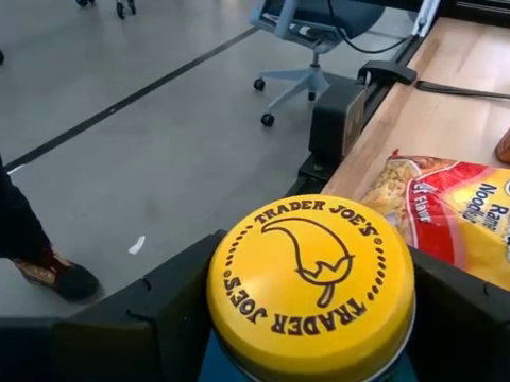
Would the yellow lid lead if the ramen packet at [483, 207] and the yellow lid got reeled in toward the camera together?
yes

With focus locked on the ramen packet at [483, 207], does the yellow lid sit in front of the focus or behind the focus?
in front of the focus

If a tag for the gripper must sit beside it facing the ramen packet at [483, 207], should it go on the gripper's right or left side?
right

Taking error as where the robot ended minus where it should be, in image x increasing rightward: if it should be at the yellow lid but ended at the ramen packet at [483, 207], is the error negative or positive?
positive

